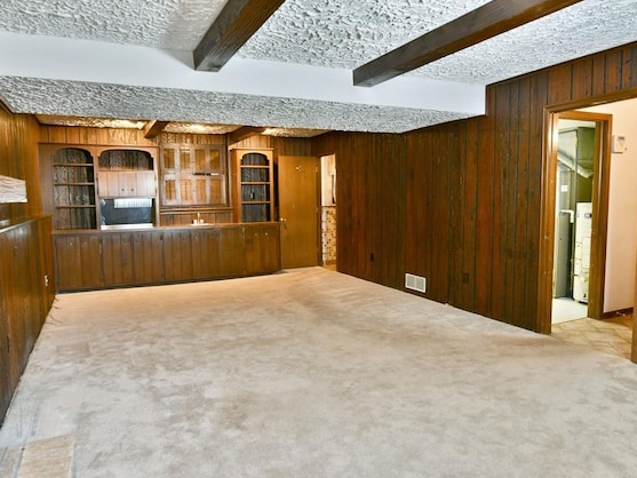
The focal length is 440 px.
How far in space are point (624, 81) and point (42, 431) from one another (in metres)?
4.50

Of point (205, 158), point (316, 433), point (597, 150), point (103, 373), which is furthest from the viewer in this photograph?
point (205, 158)

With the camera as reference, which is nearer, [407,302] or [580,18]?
[580,18]

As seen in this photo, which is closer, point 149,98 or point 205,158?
point 149,98

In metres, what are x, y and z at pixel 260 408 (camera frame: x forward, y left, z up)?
(2.64, 0.35, -1.03)

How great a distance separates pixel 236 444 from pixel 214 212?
5.46 meters

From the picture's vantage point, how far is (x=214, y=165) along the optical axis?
7.27 meters

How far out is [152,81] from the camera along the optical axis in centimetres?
302

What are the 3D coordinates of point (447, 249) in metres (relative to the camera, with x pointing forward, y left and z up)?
(5.05, -1.46, -0.12)

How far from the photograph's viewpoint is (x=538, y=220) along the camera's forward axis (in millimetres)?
4008

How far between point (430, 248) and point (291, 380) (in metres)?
2.87

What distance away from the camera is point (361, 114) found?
425 centimetres

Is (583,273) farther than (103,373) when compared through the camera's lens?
Yes

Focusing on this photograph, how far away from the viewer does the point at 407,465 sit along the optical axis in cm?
210

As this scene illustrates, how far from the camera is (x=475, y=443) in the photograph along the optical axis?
228cm

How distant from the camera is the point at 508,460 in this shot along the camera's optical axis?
7.04ft

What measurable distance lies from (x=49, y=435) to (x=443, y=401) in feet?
7.44

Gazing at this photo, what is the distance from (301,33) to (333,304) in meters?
3.17

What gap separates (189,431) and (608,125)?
15.5 ft

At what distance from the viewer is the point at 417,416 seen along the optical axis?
2.55m

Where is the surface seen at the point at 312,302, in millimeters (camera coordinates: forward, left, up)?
(5297, 73, -765)

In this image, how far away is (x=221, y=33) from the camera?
8.18ft

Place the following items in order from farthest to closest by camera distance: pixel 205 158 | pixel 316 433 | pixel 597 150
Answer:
pixel 205 158
pixel 597 150
pixel 316 433
